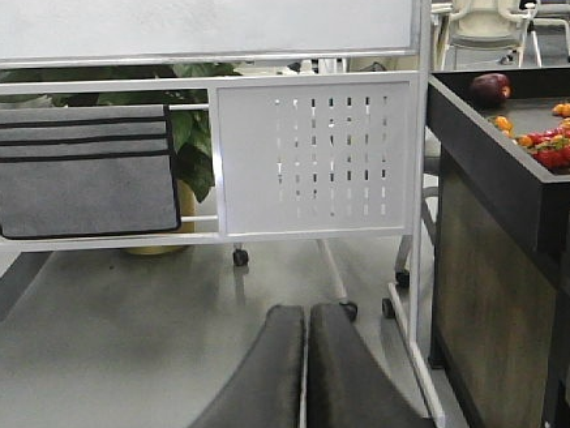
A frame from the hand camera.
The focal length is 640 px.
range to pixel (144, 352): 1.81 m.
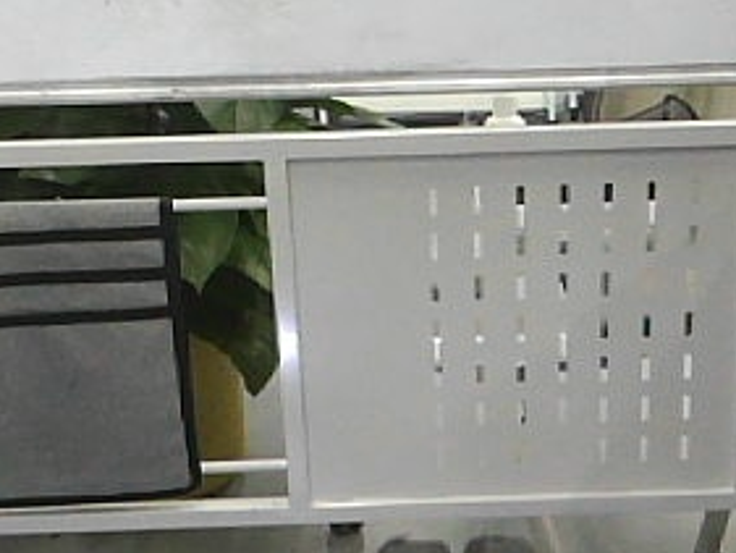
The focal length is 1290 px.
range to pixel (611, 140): 1.14 m.
